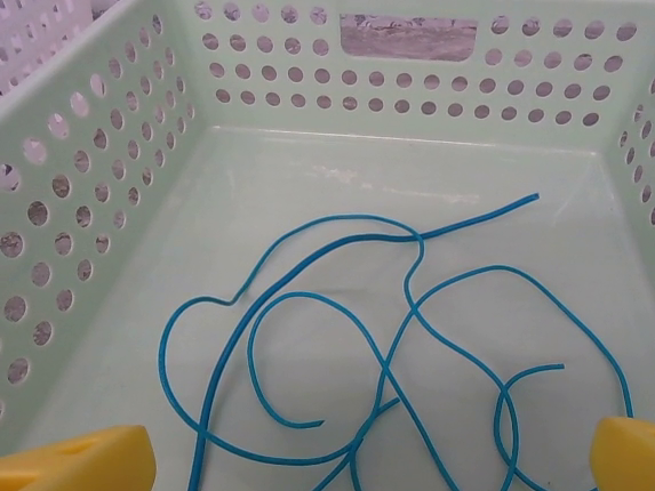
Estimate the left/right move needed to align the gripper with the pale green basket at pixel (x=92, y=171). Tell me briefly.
11.0 cm left.
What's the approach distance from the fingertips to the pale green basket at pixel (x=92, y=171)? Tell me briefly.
Around 10.8 cm to go.
